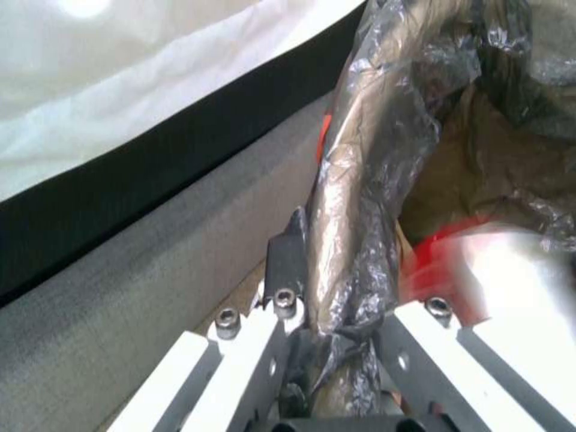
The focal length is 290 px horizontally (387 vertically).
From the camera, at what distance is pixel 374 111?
11.9 cm

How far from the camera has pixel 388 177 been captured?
139 mm

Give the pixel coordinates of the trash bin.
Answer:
(354, 198)

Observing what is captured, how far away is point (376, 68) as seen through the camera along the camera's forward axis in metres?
0.122
